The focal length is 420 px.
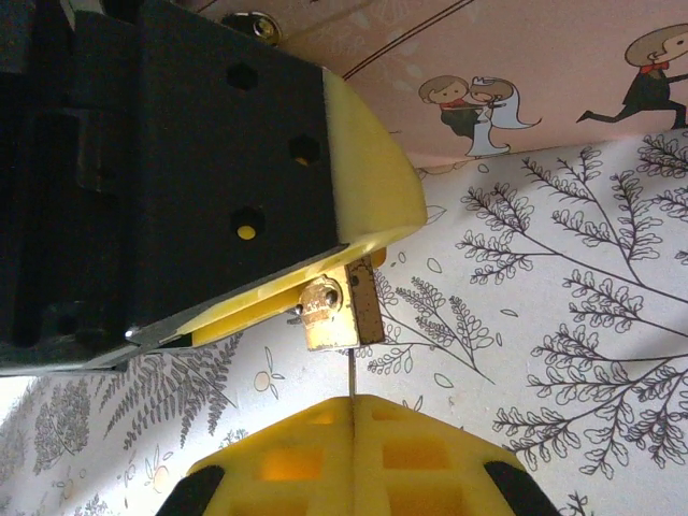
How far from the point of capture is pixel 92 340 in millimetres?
64

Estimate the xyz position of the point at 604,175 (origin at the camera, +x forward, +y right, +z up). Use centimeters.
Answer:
(11.7, 7.2, 2.3)

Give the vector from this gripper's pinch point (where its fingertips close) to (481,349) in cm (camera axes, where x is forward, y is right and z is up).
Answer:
(2.6, 3.7, 0.9)

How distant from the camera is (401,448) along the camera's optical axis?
0.071 m

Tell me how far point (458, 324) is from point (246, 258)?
79 millimetres

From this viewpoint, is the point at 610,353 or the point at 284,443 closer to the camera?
the point at 284,443

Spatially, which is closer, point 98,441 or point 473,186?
point 473,186

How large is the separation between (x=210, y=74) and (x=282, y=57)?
0.047 ft

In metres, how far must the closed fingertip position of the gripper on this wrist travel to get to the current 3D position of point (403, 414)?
0.018

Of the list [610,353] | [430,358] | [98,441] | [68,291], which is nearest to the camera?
[68,291]

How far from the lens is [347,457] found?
66 millimetres

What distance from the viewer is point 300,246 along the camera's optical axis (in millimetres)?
71

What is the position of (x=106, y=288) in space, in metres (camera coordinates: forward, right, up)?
(0.066, -0.038, -0.005)

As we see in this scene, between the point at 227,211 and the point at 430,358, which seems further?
the point at 430,358

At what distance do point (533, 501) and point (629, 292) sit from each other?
7.0 centimetres

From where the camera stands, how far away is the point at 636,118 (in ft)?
0.363

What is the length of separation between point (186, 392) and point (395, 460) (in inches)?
5.71

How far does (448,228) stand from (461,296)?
2.4cm

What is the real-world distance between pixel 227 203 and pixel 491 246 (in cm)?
8.8

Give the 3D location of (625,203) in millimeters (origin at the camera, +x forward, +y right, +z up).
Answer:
(111, 74, 14)

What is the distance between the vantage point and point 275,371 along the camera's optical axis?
0.162 metres

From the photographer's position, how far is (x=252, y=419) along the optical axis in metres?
0.161

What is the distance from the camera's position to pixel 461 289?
0.130m

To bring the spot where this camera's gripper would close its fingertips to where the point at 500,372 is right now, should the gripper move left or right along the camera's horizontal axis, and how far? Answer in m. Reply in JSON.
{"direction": "right", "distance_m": 0.041}

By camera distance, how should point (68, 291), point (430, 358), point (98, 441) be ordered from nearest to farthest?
1. point (68, 291)
2. point (430, 358)
3. point (98, 441)

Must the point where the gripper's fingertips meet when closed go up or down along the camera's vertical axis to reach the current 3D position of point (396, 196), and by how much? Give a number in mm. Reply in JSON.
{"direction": "up", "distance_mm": 48}

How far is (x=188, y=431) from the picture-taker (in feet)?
0.589
